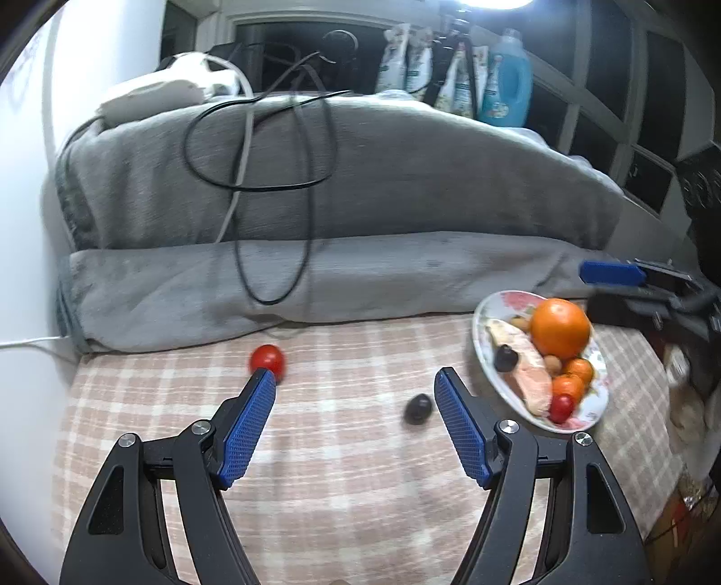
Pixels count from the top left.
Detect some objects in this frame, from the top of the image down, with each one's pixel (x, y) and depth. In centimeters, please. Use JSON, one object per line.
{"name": "white detergent pouch", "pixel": [444, 102], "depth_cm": 51.7}
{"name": "gray blanket", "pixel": [411, 167], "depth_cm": 23.7}
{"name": "gray blanket", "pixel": [145, 300], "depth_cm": 21.1}
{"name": "small brown nut", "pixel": [522, 323], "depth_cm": 25.2}
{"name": "orange fruit", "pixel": [559, 328], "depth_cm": 22.0}
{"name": "red cherry tomato", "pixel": [269, 357], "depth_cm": 20.9}
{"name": "black olive", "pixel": [506, 358], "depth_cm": 20.9}
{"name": "small brown nut", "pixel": [553, 364], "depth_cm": 21.5}
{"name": "orange fruit", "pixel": [582, 368], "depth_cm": 20.1}
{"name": "orange fruit", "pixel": [572, 385], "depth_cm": 18.3}
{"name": "red cherry tomato", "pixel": [562, 407], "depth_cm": 16.6}
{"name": "black olive", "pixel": [418, 410], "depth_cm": 19.3}

